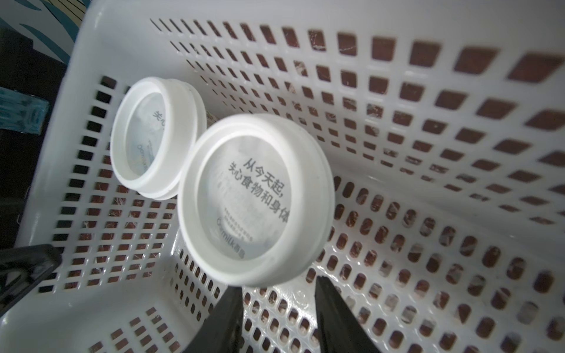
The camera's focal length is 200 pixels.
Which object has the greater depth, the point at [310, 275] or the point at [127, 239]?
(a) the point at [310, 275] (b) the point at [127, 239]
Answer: b
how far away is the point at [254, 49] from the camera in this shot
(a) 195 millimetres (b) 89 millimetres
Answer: b
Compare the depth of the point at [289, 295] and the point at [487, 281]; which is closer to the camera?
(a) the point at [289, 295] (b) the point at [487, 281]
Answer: b
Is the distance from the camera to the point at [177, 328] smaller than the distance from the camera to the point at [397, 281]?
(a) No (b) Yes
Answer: a
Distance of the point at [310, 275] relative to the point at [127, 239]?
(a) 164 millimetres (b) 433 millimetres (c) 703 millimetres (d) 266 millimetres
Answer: a
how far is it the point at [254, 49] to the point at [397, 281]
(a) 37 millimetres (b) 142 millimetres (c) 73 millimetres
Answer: b
